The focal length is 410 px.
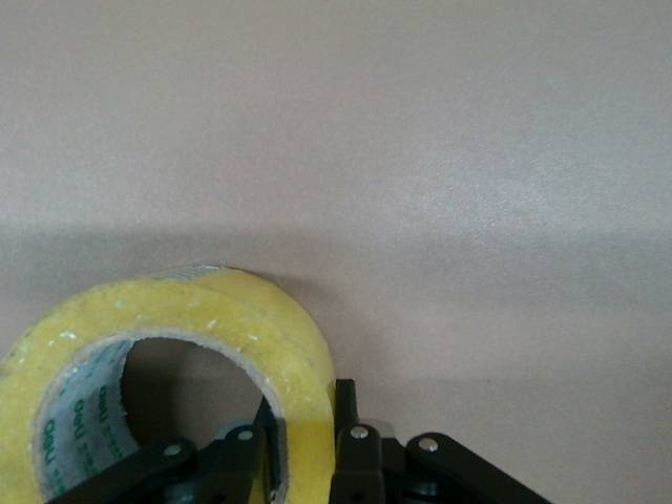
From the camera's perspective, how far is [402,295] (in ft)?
0.541

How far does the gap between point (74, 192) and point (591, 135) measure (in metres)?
0.209

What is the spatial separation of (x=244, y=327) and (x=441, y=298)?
0.085 metres

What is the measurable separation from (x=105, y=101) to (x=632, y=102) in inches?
8.30

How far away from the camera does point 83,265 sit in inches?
6.31

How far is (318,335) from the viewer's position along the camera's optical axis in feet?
0.518

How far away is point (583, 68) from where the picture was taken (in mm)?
162

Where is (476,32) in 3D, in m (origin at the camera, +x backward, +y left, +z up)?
(-0.160, -0.055, 0.088)

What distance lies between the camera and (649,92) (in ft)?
0.537

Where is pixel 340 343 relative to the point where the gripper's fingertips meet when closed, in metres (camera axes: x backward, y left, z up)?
(-0.001, -0.012, 0.023)

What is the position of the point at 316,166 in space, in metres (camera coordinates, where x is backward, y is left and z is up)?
(-0.161, 0.009, 0.035)

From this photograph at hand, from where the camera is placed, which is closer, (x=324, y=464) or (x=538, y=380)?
(x=324, y=464)

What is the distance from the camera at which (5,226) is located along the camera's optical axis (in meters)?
0.159

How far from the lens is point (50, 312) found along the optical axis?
0.376 feet

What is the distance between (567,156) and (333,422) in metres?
0.137

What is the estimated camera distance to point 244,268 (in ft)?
0.532

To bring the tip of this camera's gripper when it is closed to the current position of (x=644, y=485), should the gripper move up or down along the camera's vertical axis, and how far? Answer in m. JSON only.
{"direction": "down", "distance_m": 0.039}

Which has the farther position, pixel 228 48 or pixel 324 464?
pixel 228 48

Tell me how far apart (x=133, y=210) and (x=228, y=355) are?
79 millimetres

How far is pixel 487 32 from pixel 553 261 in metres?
0.096

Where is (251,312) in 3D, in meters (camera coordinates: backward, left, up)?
(-0.117, 0.025, -0.017)

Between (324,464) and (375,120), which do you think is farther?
(375,120)

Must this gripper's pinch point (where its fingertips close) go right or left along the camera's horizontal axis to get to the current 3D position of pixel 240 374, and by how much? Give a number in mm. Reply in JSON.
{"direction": "left", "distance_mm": 29}

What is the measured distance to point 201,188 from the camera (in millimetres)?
160

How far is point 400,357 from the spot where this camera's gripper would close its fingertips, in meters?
0.040
